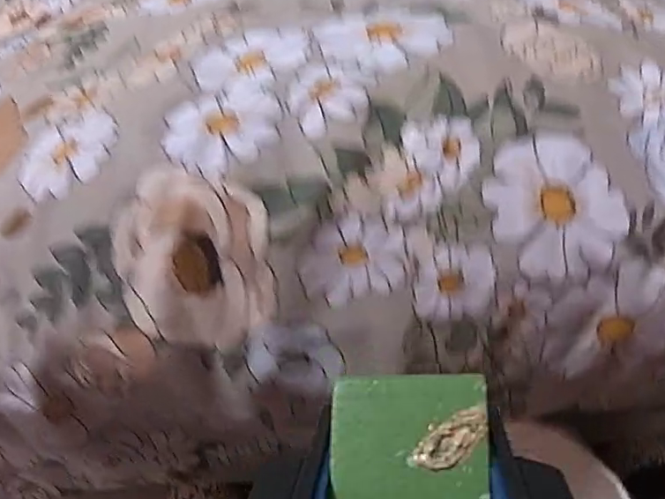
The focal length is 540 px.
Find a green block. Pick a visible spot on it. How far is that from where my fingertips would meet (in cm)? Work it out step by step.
Where the fingertips would meet: at (408, 433), depth ≈ 13.1 cm
Green block: at (383, 417), depth ≈ 10.0 cm
Ahead = object depth - fingertip depth = 10.0 - 13.1 = -3.1 cm
Right of the fingertips ≈ -0.5 cm
Down from the fingertips ≈ -1.1 cm
Total distance = √(ahead² + right² + down²) = √((-3.1)² + (-0.5)² + (-1.1)²) = 3.3 cm
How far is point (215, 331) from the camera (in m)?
0.254
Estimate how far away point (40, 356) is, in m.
0.237
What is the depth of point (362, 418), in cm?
10.0
